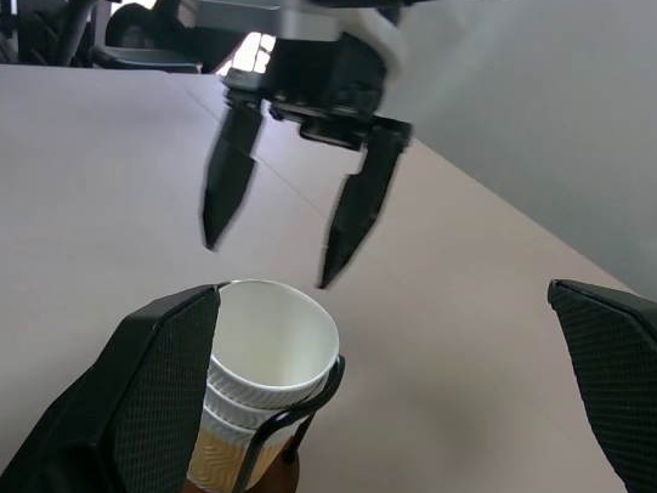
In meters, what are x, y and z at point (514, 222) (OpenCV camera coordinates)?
(0.311, -0.040, 0.788)

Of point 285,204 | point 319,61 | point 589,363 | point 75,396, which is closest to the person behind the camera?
point 75,396

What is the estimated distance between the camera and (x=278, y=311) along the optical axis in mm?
263

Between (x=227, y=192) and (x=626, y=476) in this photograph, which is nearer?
(x=626, y=476)

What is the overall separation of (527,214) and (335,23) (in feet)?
2.64

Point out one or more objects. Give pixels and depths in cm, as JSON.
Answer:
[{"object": "paper cups", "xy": [224, 459], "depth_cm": 24.6}]

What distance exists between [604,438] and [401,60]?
18.2 centimetres

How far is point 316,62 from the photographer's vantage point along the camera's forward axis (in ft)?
0.68

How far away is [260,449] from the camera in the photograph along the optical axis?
21.9cm

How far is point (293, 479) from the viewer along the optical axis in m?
0.31

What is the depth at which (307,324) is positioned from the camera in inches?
10.22

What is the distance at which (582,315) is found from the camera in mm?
90

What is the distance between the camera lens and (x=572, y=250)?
30.95 inches

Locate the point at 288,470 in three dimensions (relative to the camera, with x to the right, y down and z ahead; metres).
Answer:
(-0.026, 0.145, 0.309)

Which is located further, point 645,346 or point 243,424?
point 243,424

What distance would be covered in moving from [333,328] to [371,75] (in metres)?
0.13

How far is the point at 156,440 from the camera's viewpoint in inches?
2.76

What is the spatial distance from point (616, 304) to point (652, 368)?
1.3 centimetres
